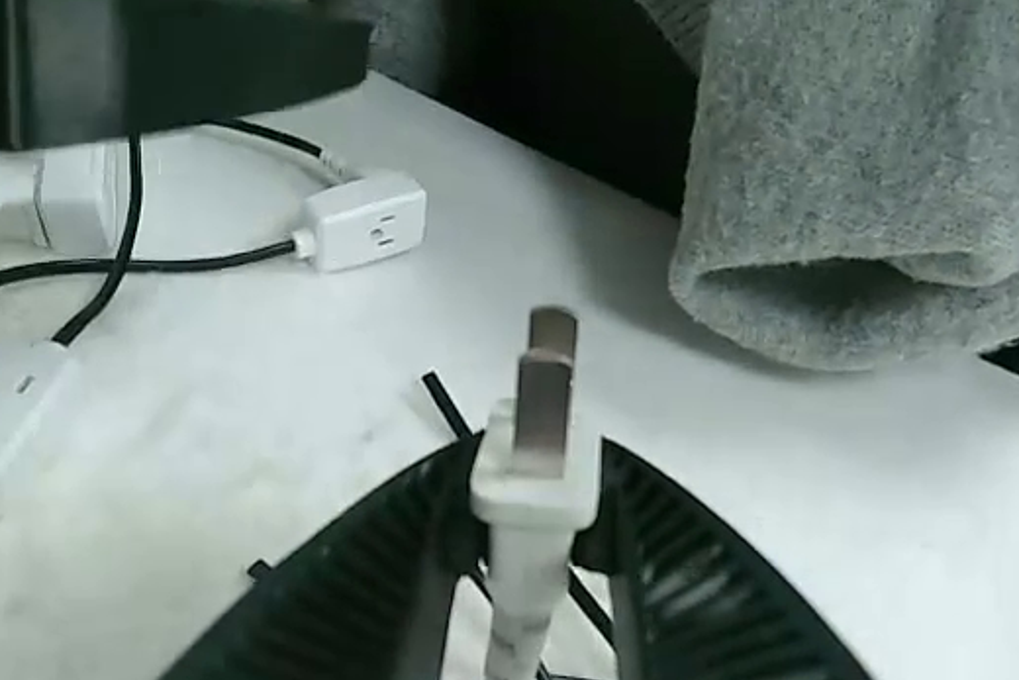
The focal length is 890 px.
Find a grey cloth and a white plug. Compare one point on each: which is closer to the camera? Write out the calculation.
Grey cloth: at (933, 48), depth ≈ 28.9 cm
White plug: at (363, 222), depth ≈ 36.5 cm
Depths: 28.9 < 36.5
Closer to the camera: grey cloth
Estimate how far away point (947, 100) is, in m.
0.29
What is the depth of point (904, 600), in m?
0.31
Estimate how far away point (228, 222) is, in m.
0.39
